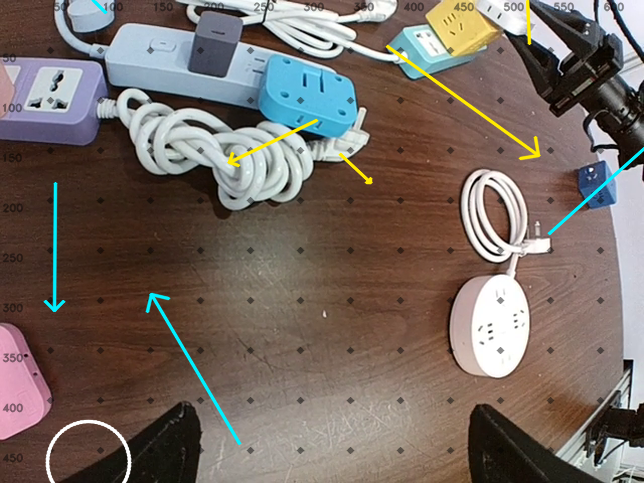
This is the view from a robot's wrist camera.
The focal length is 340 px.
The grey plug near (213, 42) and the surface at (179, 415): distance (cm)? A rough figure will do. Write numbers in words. nineteen centimetres
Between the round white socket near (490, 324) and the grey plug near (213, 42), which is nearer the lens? the grey plug
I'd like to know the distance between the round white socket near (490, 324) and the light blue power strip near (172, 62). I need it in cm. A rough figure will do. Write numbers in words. thirty-three centimetres
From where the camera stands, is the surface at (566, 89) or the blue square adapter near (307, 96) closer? the blue square adapter near (307, 96)
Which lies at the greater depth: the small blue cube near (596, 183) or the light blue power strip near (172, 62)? the small blue cube
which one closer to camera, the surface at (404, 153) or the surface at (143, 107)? the surface at (143, 107)
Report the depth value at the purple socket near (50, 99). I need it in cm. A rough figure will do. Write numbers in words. fifteen centimetres
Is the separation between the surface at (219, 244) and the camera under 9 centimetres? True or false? false
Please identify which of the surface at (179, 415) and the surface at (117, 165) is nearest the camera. the surface at (179, 415)
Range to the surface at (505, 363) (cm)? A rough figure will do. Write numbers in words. twenty-nine centimetres
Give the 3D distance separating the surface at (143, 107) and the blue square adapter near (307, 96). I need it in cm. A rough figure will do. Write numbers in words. ten centimetres
